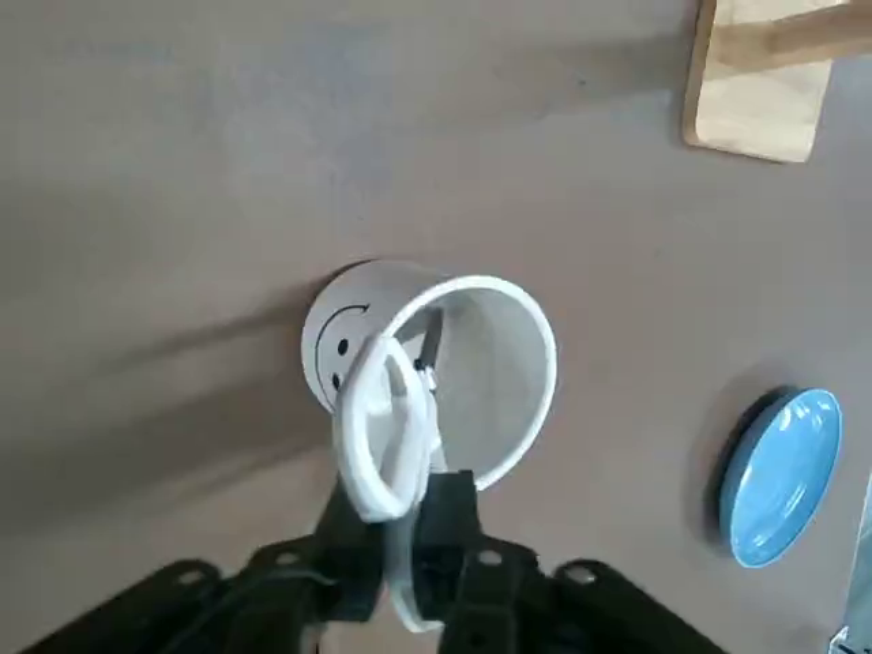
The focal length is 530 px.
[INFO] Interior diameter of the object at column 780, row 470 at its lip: 18 cm
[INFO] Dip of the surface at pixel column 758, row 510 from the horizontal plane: 3 degrees
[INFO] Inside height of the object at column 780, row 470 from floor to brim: 2 cm
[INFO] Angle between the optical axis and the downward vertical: 33 degrees
